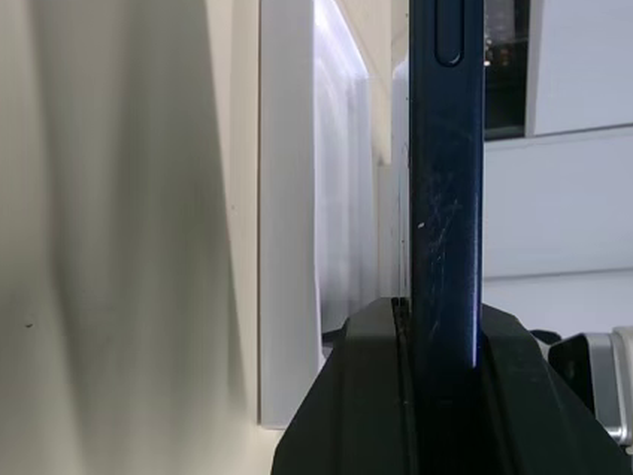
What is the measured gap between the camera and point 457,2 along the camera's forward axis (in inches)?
2.87

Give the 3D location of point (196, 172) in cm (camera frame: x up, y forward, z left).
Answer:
(2.1, 19.7, 3.9)

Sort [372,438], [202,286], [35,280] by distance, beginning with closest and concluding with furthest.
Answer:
1. [372,438]
2. [35,280]
3. [202,286]

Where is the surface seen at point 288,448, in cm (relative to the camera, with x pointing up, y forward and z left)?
(-2.4, 6.4, 0.3)

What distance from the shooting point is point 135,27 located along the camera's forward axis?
168mm

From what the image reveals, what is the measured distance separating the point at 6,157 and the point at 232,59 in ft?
0.431

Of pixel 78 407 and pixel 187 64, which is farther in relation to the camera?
pixel 187 64

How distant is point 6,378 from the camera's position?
0.377 ft

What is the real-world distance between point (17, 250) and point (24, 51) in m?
0.041

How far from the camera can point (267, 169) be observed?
240mm

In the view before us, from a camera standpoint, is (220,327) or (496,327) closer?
(496,327)

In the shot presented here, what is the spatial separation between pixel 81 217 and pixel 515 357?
0.346 feet

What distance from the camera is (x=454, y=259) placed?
0.070 metres

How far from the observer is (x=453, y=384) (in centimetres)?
6.8

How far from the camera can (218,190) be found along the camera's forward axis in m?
0.213

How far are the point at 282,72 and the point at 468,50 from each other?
186mm

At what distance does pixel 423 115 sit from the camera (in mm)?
72

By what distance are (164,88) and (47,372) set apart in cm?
9.3

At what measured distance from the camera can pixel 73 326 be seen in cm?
13.4

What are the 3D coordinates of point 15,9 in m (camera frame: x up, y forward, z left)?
(0.046, 0.124, 0.060)

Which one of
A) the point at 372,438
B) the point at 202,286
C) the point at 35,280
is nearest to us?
the point at 372,438

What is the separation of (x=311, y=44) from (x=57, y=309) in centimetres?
16.5

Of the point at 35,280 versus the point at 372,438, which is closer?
the point at 372,438
